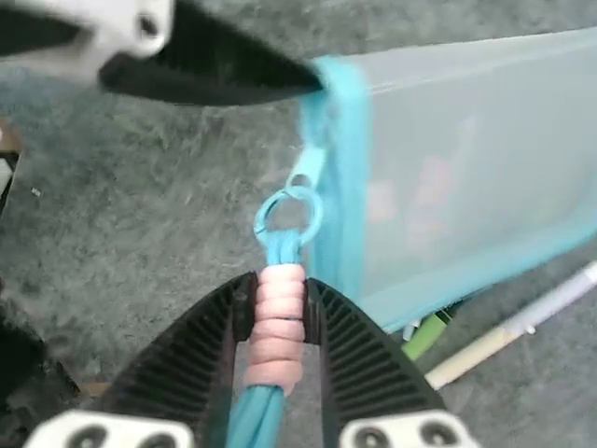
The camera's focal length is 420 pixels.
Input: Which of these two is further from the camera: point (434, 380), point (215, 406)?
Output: Point (434, 380)
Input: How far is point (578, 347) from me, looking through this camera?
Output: Roughly 11.5 inches
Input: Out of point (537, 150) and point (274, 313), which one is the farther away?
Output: Point (537, 150)
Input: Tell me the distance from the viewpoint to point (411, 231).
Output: Roughly 9.9 inches
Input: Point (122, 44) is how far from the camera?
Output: Roughly 3.8 inches
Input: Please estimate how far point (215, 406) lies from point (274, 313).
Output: Roughly 1.7 inches
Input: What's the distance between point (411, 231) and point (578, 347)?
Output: Roughly 6.1 inches
